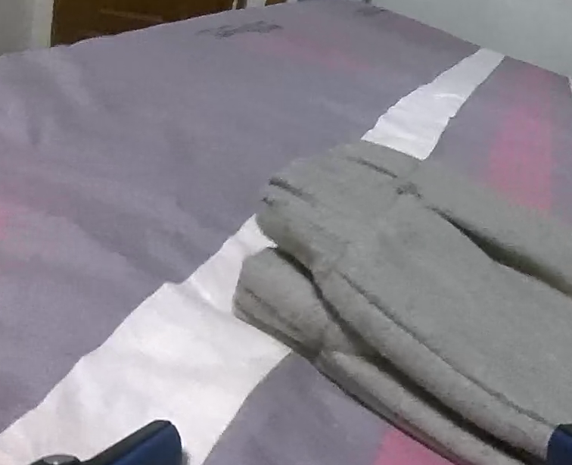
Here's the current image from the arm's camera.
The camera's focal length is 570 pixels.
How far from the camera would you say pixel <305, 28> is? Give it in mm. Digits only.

781

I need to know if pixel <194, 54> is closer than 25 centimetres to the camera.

nope

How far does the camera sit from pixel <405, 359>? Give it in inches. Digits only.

6.7

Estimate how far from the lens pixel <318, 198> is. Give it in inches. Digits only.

8.4

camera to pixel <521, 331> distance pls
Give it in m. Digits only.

0.198

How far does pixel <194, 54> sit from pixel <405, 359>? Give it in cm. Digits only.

44.8

